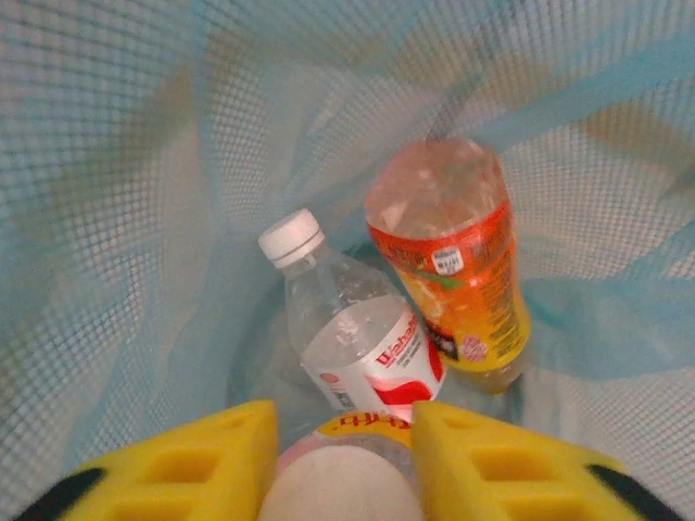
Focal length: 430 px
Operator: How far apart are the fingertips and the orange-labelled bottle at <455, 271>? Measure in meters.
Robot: 0.104
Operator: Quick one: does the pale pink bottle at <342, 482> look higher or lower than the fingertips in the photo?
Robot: lower
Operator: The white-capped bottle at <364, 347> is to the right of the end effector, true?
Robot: yep
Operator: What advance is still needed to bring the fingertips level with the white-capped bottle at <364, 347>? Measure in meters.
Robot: 0.107
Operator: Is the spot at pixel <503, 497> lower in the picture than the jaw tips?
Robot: yep
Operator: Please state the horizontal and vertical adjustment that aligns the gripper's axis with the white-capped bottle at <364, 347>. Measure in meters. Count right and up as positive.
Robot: [0.011, -0.061]
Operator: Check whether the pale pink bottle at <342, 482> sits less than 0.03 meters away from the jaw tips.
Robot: yep
